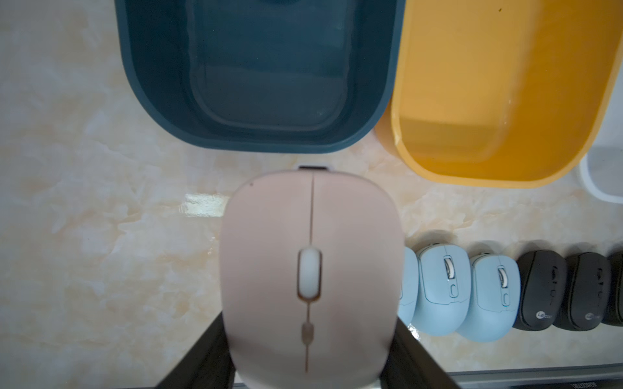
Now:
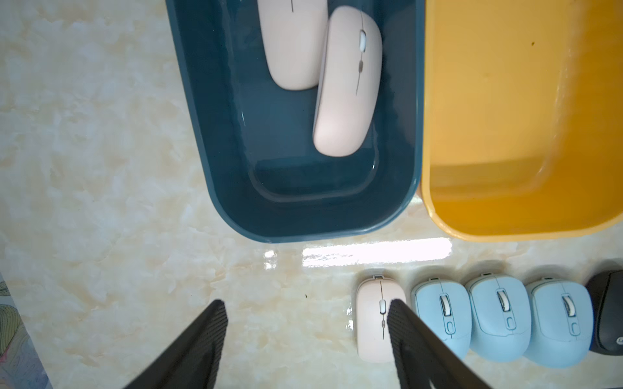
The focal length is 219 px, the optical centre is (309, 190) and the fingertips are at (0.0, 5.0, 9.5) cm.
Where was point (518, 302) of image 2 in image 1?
[461, 270]
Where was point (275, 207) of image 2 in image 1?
[221, 127]
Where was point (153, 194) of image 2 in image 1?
[47, 85]
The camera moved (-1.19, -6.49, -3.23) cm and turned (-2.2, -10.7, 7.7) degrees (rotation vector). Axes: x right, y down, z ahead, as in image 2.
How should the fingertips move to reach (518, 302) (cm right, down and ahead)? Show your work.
Same point in image 1: (461, 270)
Lens distortion: small
With the camera's turn undone = (461, 270) rotated by (2.2, 10.7, -7.7) degrees = (540, 246)
Disparity in y = 246 - 302 = -56 px
Pixels from centre = 246 - 190 = 56 px
Depth = (focal length * move down - pixels from centre * move ahead) / disparity = (219 * (-6.49) - 56 * (-3.23)) / (-56) = (-1421.31 - (-180.88)) / (-56) = -1240.43 / (-56) = 22.2 cm
Right of the camera: about 21.4 cm
Down from the camera: about 10.7 cm
Offset = (right, down, depth) - fingertips = (21.4, 10.7, 22.2) - (0.0, 5.0, 9.5) = (21.4, 5.7, 12.7) cm
Would closing now pinch that exact spot? no
